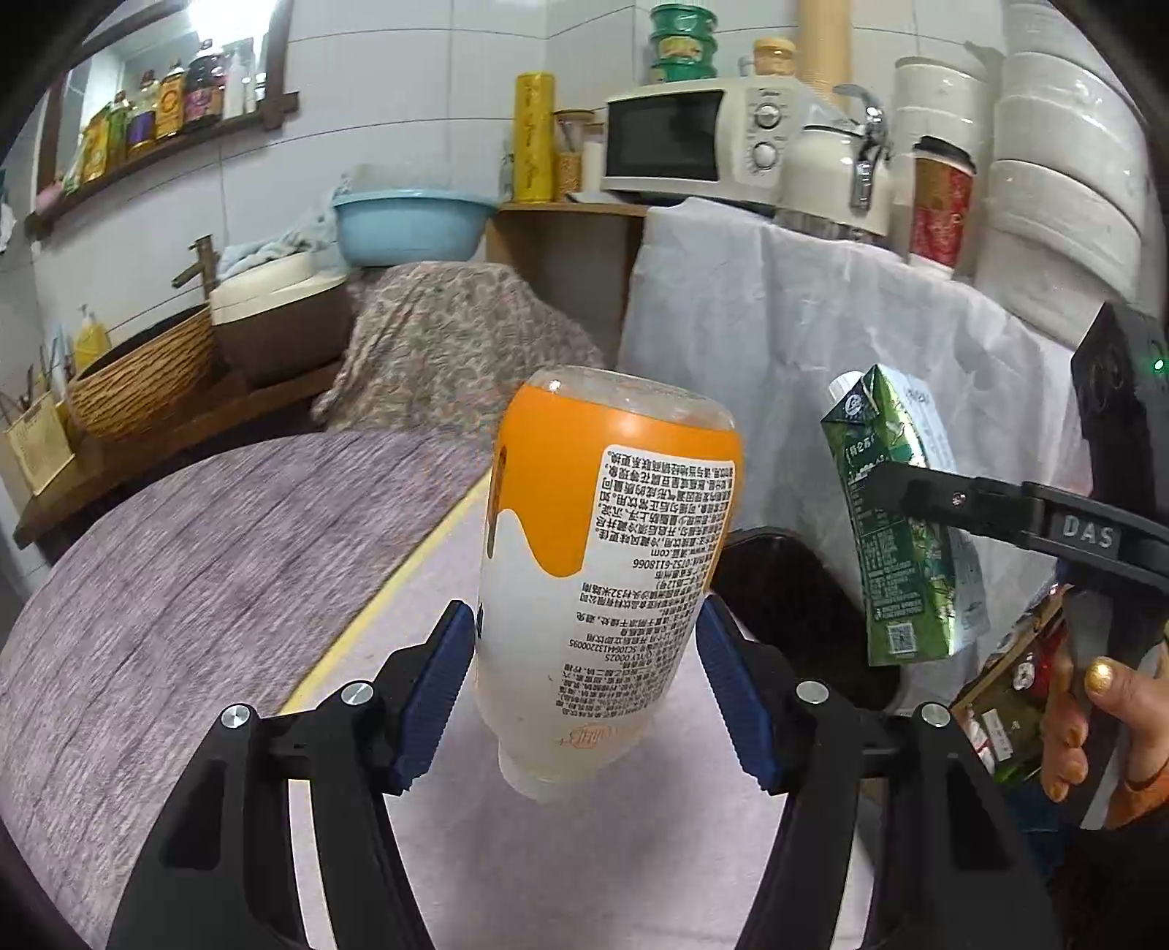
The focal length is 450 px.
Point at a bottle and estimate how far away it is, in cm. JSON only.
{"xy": [607, 578], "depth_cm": 8.8}
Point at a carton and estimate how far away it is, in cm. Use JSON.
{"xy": [900, 525], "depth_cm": 14.2}
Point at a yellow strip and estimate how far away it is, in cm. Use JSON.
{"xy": [394, 586], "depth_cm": 27.7}
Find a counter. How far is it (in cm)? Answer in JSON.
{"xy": [220, 556], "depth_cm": 27.9}
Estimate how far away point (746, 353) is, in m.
0.58
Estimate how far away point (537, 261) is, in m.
1.19
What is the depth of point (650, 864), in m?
0.15
